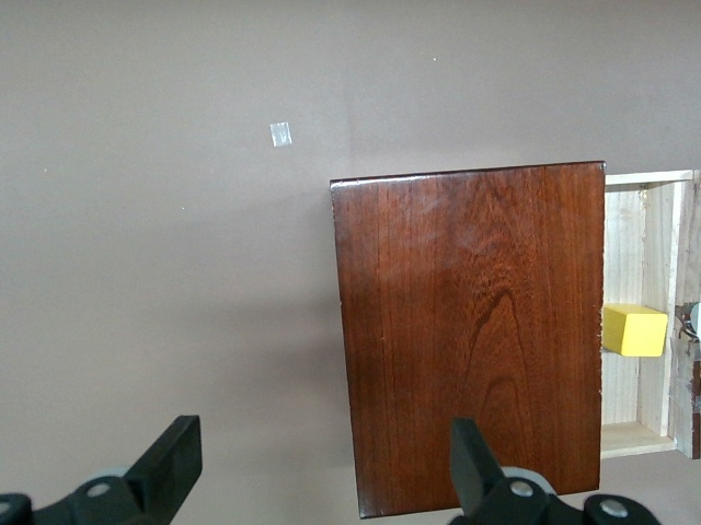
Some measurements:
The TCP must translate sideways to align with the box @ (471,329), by 12.3 cm right.
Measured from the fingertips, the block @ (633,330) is 43.2 cm away.
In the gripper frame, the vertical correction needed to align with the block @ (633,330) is 3.3 cm down.
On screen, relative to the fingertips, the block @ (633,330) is higher.
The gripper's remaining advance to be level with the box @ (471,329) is 24.3 cm.
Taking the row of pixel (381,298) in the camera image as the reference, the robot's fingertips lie below it.
